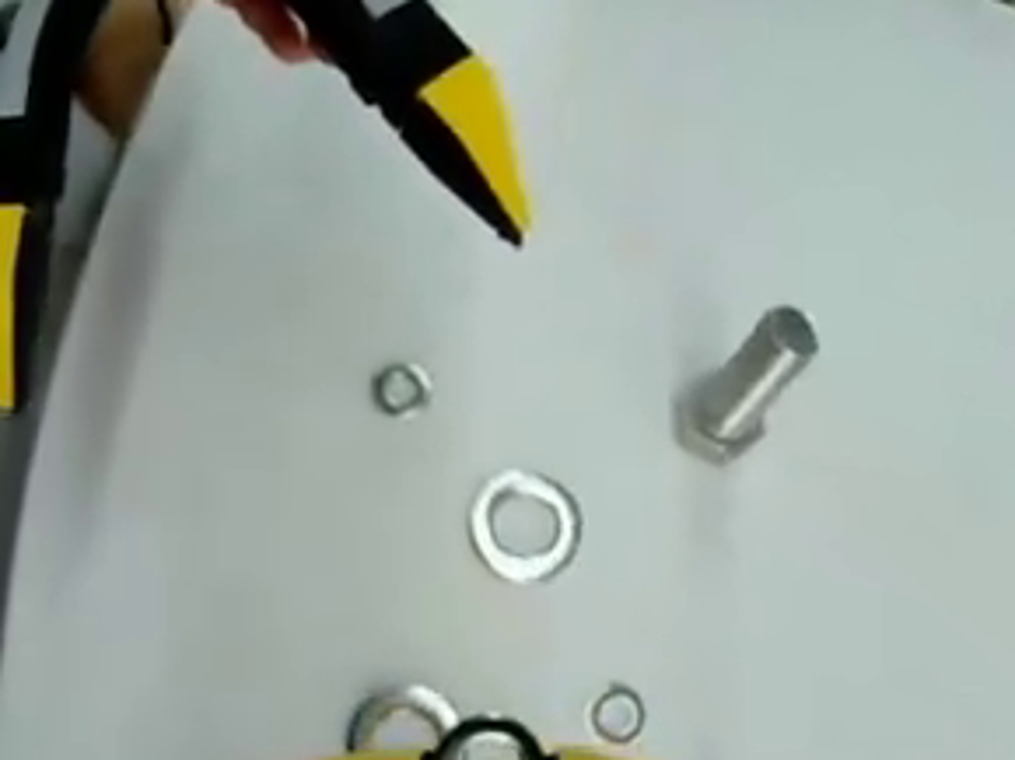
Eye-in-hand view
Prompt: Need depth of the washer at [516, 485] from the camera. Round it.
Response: Looks like 24 cm.

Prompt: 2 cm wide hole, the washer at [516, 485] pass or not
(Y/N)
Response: N

